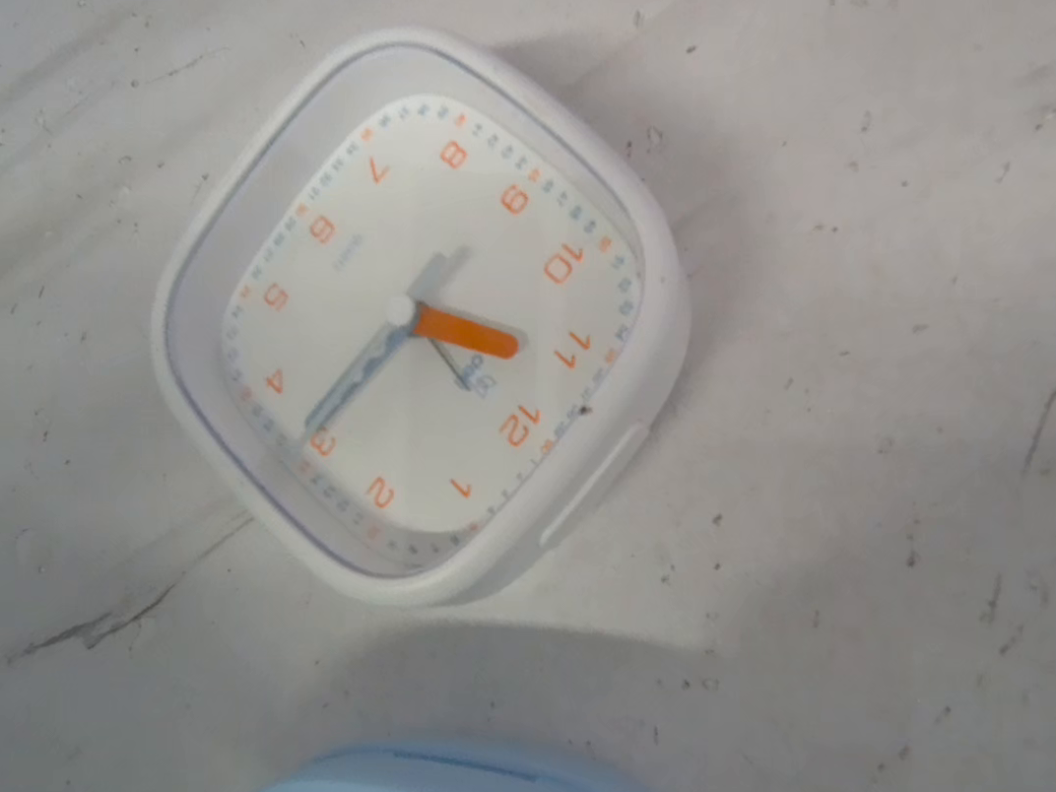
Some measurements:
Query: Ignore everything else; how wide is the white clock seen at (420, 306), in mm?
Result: 93 millimetres
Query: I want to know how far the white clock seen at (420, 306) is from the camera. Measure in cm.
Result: 12.9 centimetres
